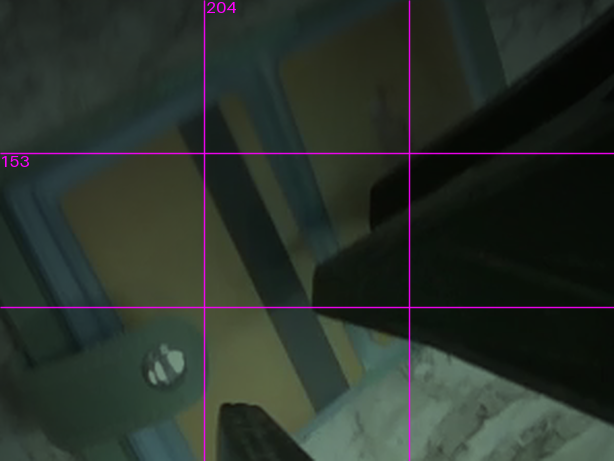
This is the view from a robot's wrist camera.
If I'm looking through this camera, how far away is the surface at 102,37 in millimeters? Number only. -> 213
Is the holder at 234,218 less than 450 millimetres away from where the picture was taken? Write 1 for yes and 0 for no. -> 1
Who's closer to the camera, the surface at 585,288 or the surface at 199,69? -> surface at 585,288
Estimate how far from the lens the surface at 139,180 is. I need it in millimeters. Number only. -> 209
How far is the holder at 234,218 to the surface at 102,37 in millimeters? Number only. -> 54
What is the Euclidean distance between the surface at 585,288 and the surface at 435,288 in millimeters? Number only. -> 28
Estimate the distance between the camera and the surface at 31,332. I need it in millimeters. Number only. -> 202
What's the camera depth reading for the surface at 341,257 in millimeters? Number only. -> 197
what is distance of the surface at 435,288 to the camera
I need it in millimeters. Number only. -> 189
